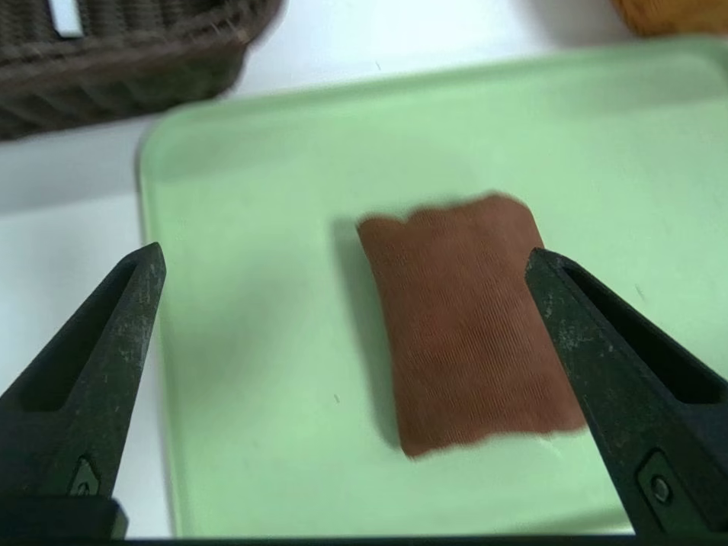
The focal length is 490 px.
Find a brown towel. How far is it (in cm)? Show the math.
Location: (480, 379)
Endpoints: (447, 209), (492, 433)
Size in the image = sqrt((492 - 447)^2 + (433 - 209)^2) = 228 px
Physical size ≈ 10.4 cm
Distance from the camera = focal length * physical size / size in the image = 490 * 10.4 / 228 = 22.4 cm
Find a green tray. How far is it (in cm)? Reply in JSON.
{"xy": [626, 135], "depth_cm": 30.1}
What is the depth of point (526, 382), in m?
0.213
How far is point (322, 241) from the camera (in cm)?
28.3
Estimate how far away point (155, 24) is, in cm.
30.6
